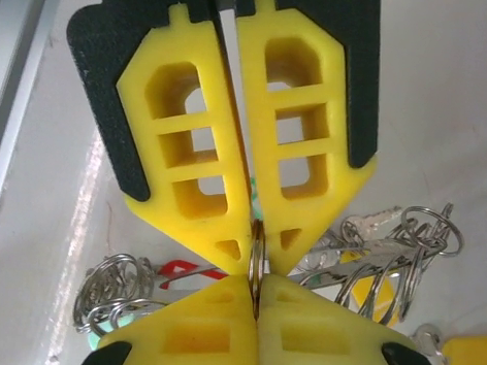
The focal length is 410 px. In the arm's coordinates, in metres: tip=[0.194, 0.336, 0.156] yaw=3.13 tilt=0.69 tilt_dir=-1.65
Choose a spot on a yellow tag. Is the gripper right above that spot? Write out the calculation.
Yellow tag: at (485, 356)
Spot straight below the gripper: (239, 266)
Gap right in the image ≈ 0.137 m
Gap up in the image ≈ -0.048 m
Image right, in the arm's axes = (cos(yaw), sin(yaw)) = (cos(3.13), sin(3.13)) = (-1.000, 0.012)
Image up, in the arm's axes = (-sin(yaw), cos(yaw)) = (-0.012, -1.000)
Move = gap right * image right + gap up * image up = 0.137 * (-1.000, 0.012) + (-0.048) * (-0.012, -1.000) = (-0.136, 0.050) m
New position = tip + move = (0.194, 0.336) + (-0.136, 0.050) = (0.058, 0.386) m
Length of the move = sqrt((-0.136)^2 + 0.050^2) = 0.145 m
Lined up (within 0.02 m)? 0.145 >= 0.02, so no
